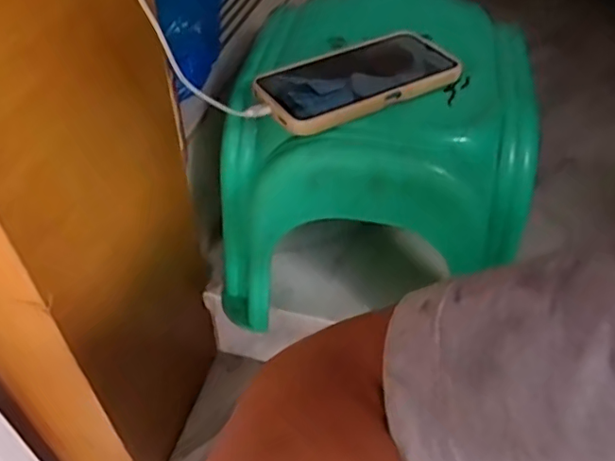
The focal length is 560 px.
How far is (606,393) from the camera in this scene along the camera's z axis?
15.9 cm

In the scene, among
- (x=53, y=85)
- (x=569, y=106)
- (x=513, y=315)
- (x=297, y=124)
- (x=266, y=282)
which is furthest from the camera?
(x=569, y=106)

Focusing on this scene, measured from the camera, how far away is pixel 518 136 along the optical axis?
43.8 centimetres

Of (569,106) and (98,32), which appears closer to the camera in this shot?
(98,32)

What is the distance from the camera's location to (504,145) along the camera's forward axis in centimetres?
43.4

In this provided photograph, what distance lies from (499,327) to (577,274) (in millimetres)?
30

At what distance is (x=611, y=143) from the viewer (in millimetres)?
673

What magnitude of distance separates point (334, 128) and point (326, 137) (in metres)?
0.013

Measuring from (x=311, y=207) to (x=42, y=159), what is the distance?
0.657ft

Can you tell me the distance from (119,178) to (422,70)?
24.9 centimetres

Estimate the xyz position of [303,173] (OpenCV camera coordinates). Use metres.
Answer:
(-0.003, -0.043, 0.426)

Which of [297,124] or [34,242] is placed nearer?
[34,242]

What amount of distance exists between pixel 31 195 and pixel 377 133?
0.238 m

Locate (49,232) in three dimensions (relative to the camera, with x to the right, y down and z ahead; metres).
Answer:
(-0.153, 0.001, 0.334)

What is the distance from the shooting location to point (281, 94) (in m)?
0.431

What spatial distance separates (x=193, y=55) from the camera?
1.734 feet

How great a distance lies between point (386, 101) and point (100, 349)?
30.6 cm

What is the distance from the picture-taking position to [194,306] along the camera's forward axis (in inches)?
24.65

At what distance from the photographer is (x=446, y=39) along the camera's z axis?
1.676 ft

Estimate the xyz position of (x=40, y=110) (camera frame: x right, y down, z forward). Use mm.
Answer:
(-143, -64, 301)

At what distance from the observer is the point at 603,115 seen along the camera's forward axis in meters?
0.681

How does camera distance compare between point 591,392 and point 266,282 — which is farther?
point 266,282

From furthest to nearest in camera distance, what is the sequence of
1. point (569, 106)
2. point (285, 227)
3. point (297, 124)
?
point (569, 106), point (285, 227), point (297, 124)
